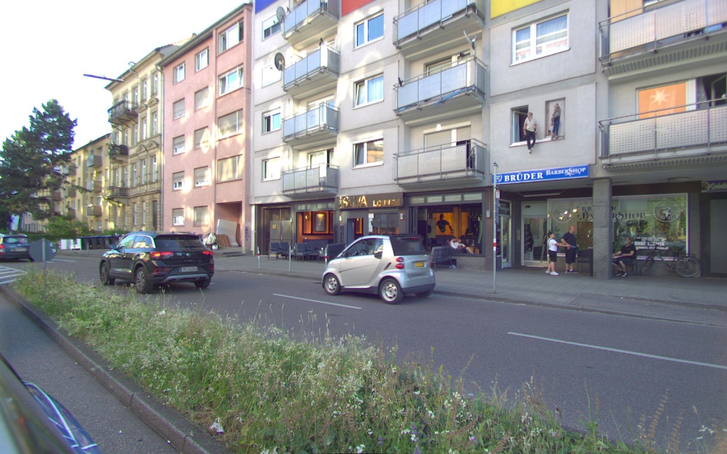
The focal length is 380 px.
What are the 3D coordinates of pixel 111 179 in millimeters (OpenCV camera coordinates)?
(-26807, -4871, 41175)

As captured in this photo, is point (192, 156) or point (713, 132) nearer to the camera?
point (713, 132)

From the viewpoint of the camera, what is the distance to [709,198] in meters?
12.1

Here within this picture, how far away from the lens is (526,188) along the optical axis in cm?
1484

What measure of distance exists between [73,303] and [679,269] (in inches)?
640

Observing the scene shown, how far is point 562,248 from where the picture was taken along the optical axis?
12685mm

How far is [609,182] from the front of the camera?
38.0ft

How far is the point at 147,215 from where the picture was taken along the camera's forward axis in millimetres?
33910

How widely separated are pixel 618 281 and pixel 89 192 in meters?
47.6

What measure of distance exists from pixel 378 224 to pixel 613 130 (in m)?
9.48

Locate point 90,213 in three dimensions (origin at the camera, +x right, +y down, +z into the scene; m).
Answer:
(-30.22, -1.32, 42.67)

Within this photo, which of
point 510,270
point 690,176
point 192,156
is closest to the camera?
point 690,176

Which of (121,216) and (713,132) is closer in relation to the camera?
(713,132)

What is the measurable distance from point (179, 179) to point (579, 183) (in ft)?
93.1

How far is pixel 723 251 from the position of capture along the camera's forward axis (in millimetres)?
11865

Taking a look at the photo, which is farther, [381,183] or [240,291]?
[381,183]

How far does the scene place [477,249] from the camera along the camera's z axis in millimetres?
17681

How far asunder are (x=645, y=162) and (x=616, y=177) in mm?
1307

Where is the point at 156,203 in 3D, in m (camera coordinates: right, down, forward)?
(-17.80, -1.88, 33.37)

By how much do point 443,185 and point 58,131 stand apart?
43803 mm

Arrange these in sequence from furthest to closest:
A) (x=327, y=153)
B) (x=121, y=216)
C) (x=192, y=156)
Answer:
(x=121, y=216)
(x=192, y=156)
(x=327, y=153)

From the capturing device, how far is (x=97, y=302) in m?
6.07

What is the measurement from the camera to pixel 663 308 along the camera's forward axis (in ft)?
25.4
